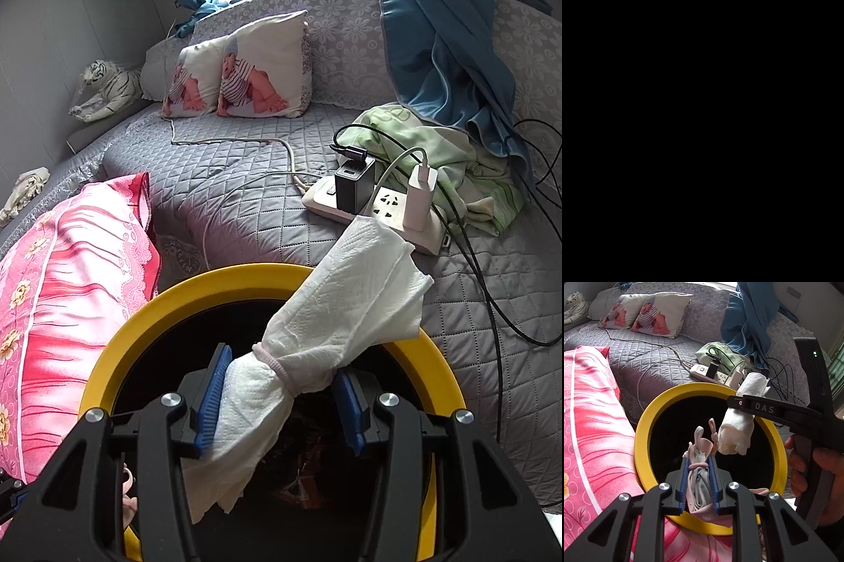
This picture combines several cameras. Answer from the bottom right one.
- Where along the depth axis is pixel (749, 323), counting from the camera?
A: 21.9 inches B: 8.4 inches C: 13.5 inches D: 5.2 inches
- A
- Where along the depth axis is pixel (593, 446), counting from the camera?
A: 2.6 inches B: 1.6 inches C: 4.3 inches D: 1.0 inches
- C
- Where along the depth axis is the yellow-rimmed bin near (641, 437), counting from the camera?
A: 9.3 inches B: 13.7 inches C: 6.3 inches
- C
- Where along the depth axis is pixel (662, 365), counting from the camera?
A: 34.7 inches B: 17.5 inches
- B
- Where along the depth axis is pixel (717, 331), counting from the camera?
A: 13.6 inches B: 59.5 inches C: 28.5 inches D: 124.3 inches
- C
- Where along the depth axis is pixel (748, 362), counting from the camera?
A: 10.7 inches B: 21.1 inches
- B
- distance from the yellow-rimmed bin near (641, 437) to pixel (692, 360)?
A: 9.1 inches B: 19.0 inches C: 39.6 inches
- B
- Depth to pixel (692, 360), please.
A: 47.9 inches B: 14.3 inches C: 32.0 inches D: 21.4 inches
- D
